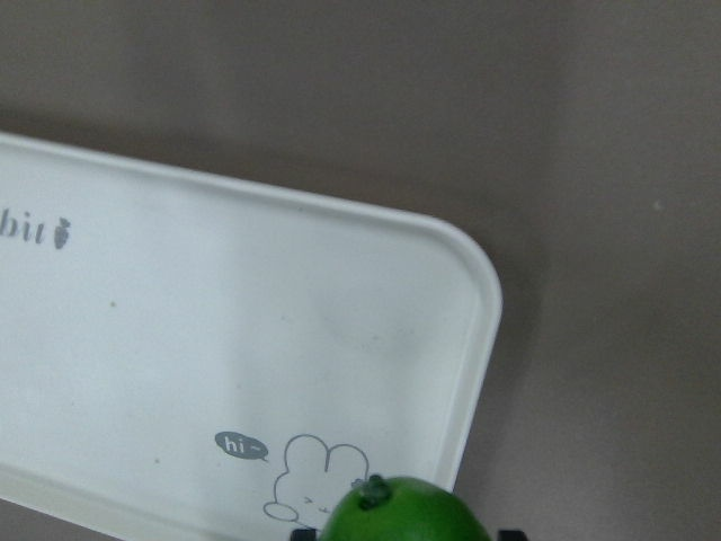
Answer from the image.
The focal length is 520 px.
Query: Which object, the surface at [596, 493] or the surface at [650, 115], has more distance to the camera?
Result: The surface at [596, 493]
Query: Which object, the surface at [613, 207] or the surface at [261, 231], has more distance to the camera?
Result: The surface at [261, 231]
Query: distance camera the surface at [601, 448]
Roughly is fine. Spell it out.
Result: Twenty-two centimetres
Query: What depth does the camera see the surface at [380, 197] at? Roughly is fine. Spell it out.
Result: Twenty centimetres
Query: what is distance of the surface at [380, 371] to the camera
Roughly is fine. Spell it out.
Result: Twenty-two centimetres
